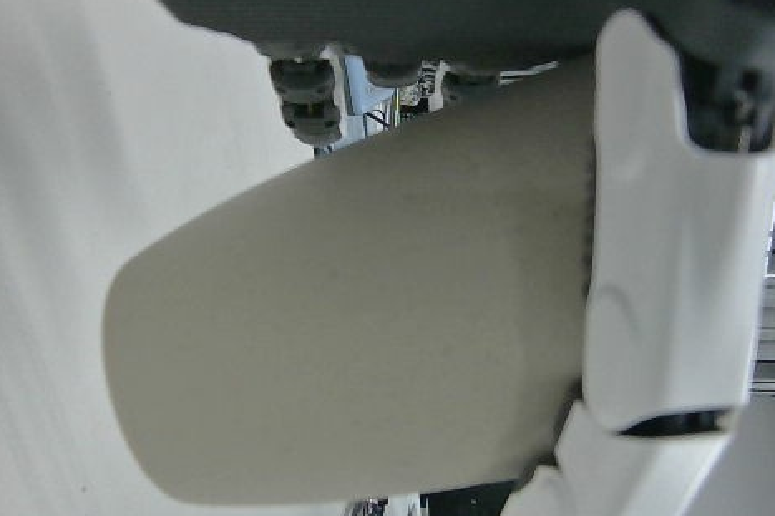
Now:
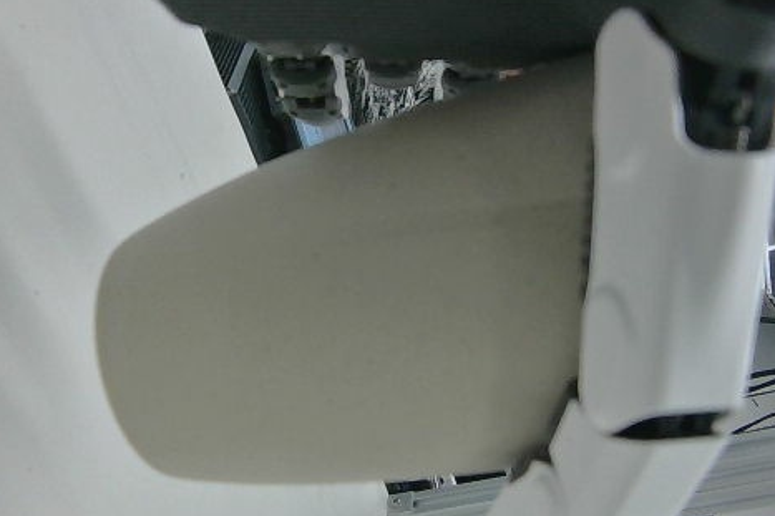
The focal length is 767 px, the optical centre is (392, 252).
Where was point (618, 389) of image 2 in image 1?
moved
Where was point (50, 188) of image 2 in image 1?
out of view
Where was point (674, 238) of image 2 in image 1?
moved
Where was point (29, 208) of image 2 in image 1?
out of view
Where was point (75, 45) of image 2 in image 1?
out of view
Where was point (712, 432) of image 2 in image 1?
on the gripper
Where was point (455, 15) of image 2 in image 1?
on the gripper
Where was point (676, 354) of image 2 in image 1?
moved
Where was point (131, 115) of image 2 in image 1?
out of view
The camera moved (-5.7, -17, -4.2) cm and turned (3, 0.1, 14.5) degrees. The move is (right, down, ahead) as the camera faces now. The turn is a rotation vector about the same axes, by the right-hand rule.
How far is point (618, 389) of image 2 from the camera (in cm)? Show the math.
Same point in image 1: it moved, so can't triangulate
Depth by eye ≈ 8.7 cm
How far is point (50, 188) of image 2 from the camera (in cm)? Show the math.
Same point in image 1: out of view, so can't triangulate
Depth by eye ≈ 30.0 cm
